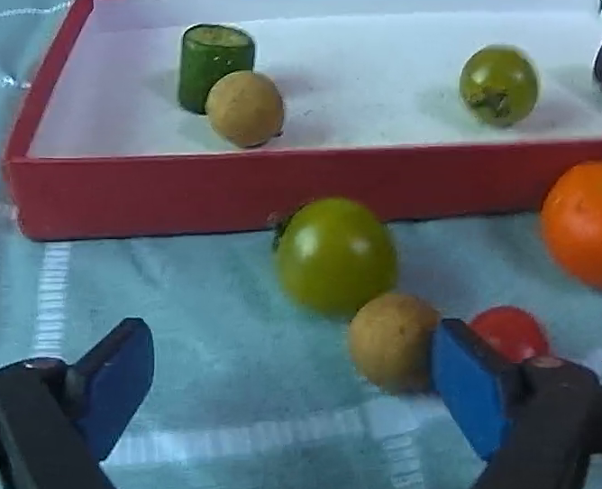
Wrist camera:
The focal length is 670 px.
The spot at pixel (25, 185) appears at a camera distance of 0.20 m.
The spot at pixel (98, 127) appears at a camera distance of 0.27 m.
The spot at pixel (375, 360) appears at a camera distance of 0.16 m.
